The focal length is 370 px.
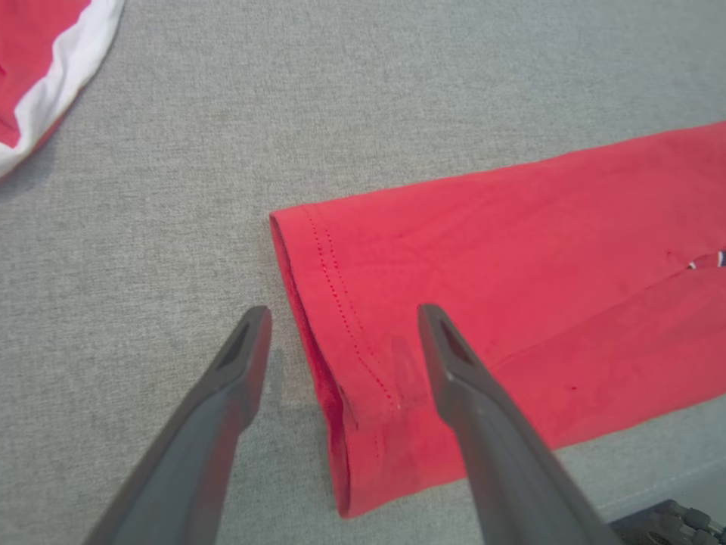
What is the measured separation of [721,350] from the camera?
192mm

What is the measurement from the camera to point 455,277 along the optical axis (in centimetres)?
15.7

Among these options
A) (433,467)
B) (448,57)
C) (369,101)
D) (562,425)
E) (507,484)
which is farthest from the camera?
(448,57)

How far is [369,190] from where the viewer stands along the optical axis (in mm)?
178

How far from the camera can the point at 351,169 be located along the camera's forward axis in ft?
0.588

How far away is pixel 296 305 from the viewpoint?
150 mm

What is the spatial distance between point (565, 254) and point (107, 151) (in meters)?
0.209

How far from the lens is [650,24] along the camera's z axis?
282 mm

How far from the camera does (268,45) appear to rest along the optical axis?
0.191 meters

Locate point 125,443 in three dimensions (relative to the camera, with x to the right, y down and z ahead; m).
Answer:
(-0.087, 0.063, 0.129)

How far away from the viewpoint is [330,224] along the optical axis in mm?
151

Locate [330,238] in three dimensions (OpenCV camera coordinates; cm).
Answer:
(-1.3, -1.4, 15.0)

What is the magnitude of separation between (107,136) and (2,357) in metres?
0.098

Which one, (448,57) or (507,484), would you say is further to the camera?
(448,57)

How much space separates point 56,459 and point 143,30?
195mm

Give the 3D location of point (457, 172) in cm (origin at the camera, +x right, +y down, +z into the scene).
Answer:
(4.8, -5.1, 19.2)

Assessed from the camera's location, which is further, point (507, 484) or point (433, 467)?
point (433, 467)

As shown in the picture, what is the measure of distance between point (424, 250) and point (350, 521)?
11.5 cm

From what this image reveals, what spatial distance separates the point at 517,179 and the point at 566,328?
0.246 ft

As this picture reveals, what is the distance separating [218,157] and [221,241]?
40mm

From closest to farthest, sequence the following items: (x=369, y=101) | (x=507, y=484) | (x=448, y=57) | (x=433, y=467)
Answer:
(x=507, y=484) < (x=433, y=467) < (x=369, y=101) < (x=448, y=57)

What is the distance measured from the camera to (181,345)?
0.466ft

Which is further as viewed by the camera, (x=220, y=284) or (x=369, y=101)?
(x=369, y=101)
